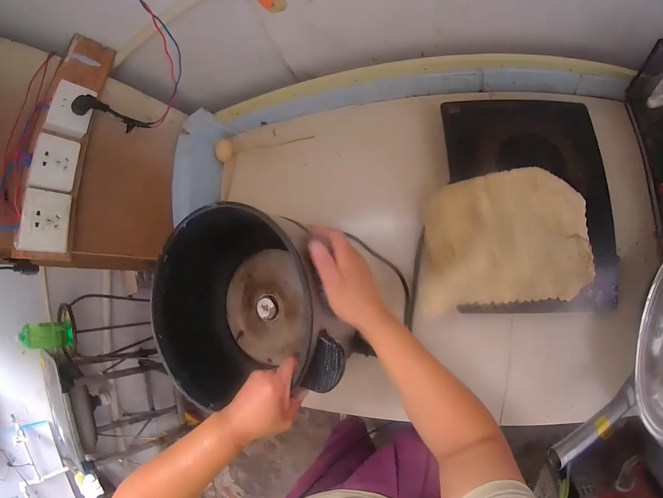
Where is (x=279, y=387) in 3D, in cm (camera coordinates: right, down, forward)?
(-5.5, 14.7, 30.7)

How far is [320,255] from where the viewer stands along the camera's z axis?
0.332 metres

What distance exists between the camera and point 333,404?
0.533 m

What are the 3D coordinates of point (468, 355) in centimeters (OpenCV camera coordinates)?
(23.8, 17.9, 47.9)

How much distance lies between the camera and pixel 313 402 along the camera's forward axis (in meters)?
0.536

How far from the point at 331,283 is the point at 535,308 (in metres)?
0.311

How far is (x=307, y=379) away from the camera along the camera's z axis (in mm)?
326

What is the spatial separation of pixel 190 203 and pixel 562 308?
0.707 meters

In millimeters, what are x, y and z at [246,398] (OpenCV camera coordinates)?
(-93, 162, 305)

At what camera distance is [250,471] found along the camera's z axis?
1357 mm

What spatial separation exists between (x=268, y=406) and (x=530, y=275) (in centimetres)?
37.6

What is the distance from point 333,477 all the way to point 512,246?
49.6 cm

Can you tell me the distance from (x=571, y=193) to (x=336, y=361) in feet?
1.277

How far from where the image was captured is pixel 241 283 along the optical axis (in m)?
0.516

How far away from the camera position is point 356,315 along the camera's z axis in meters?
0.327

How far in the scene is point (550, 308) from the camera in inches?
14.99

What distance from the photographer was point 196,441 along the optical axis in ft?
0.891

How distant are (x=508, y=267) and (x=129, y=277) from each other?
147.1 centimetres
